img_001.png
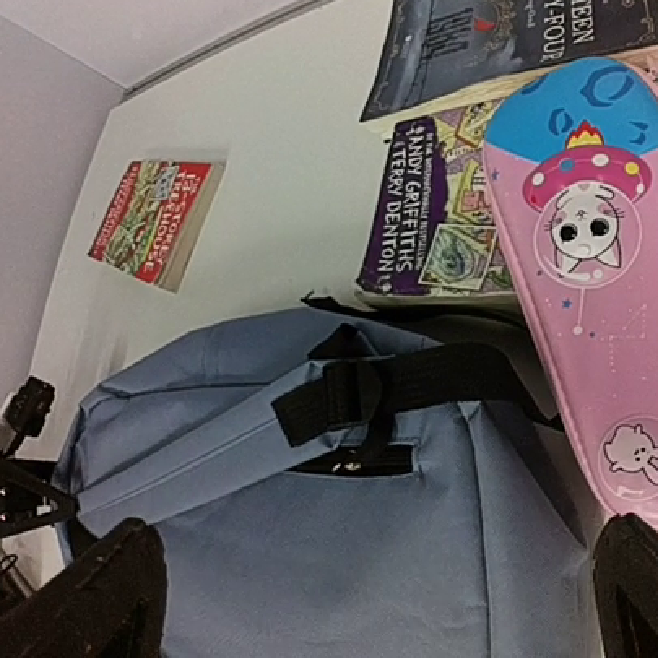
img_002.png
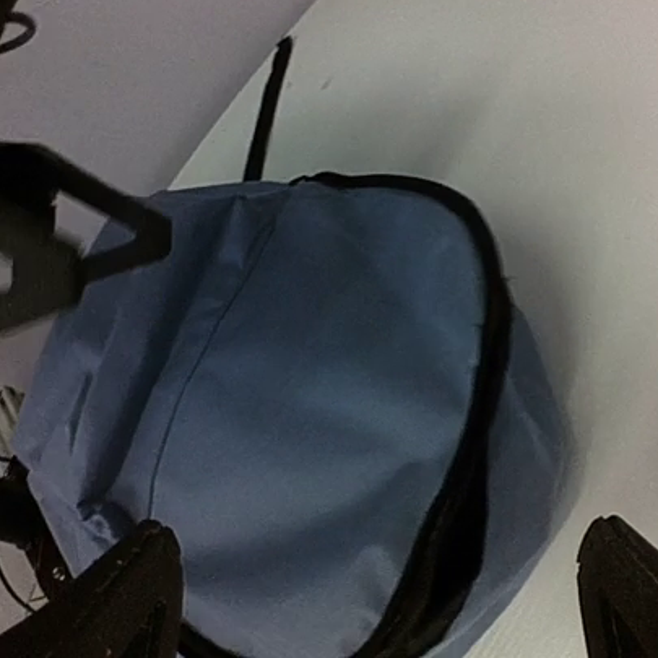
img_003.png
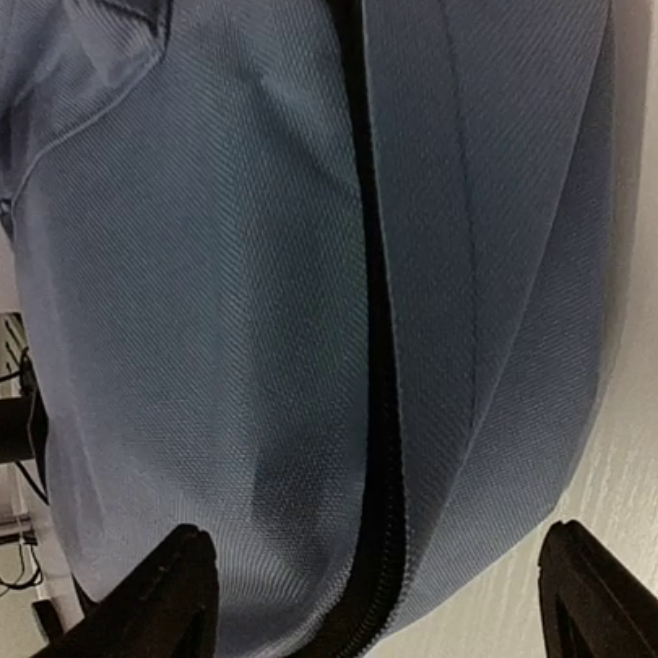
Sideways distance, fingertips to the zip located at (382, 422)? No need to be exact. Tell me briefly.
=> Estimate: 2 millimetres to the left.
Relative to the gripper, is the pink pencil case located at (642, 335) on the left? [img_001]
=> no
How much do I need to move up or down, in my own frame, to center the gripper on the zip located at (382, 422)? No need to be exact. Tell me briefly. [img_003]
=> Moving 15 millimetres up aligns it.
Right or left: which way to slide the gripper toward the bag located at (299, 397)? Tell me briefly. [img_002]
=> Left, judging by the image.
